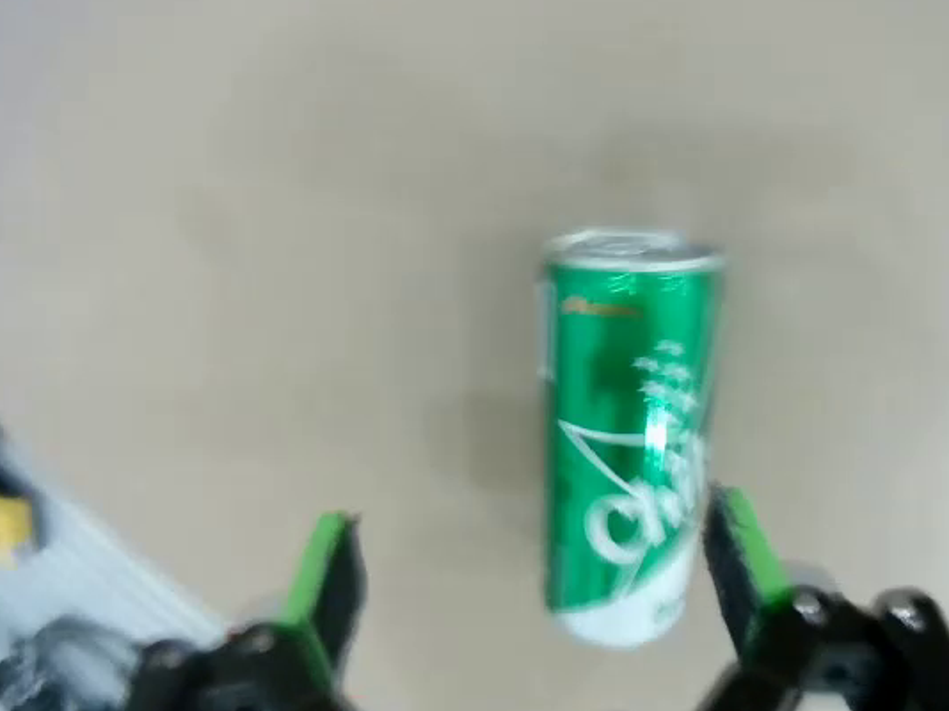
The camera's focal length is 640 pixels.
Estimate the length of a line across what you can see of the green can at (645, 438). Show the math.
True span ≈ 4.8 cm
Opposite edges: (548, 438), (706, 438)
Span in the image = 706 - 548 = 158 px
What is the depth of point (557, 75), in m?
0.188
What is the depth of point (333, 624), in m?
0.108
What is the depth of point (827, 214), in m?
0.195
